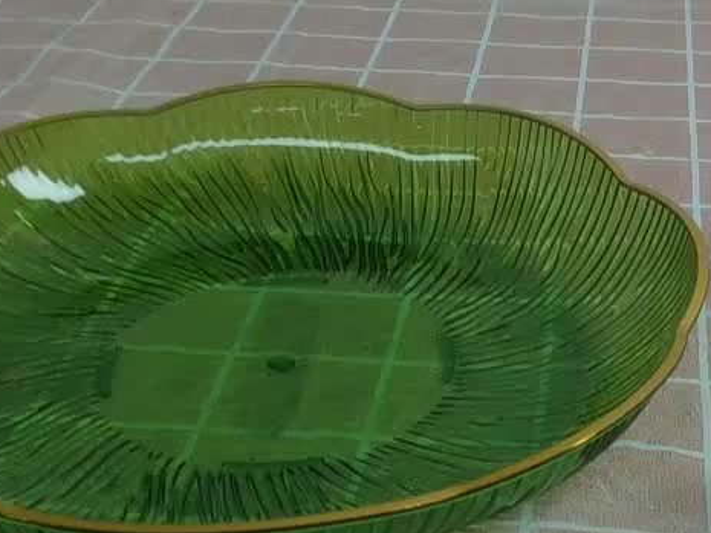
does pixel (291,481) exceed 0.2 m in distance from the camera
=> yes
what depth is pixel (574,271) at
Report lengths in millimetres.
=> 445 mm
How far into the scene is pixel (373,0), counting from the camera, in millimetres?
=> 745 mm
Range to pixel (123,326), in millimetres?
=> 452 mm
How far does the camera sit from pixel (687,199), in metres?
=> 0.52 m
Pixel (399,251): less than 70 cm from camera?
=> yes
